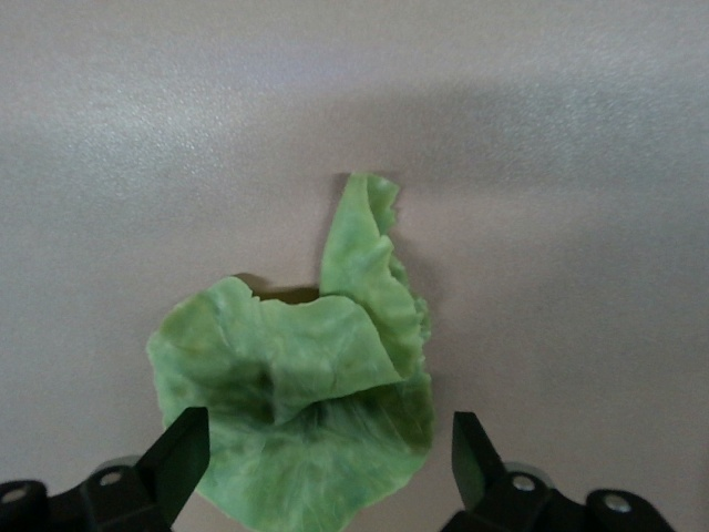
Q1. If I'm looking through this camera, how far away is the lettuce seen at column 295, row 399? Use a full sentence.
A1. The lettuce seen at column 295, row 399 lies at roughly 5.6 inches from the camera.

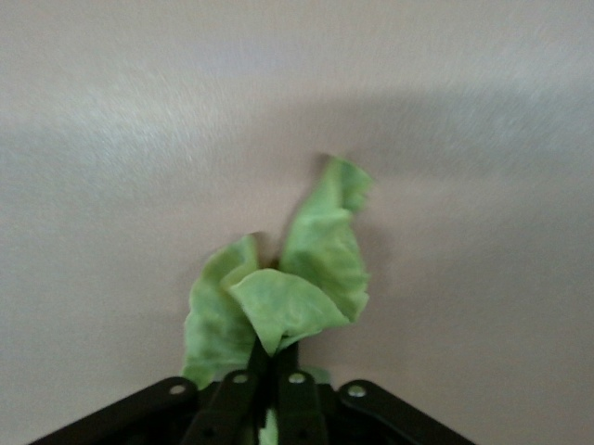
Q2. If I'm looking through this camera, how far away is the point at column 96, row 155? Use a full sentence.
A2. The point at column 96, row 155 lies at roughly 5.7 inches from the camera.

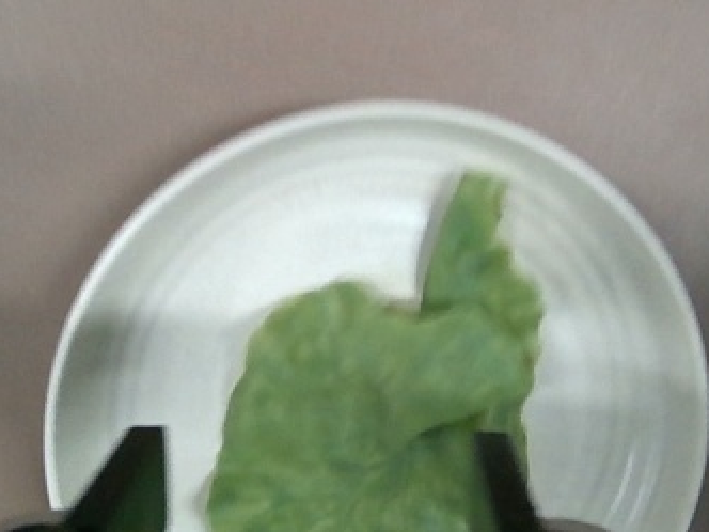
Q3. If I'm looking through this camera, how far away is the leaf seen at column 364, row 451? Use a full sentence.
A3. The leaf seen at column 364, row 451 lies at roughly 10.4 inches from the camera.

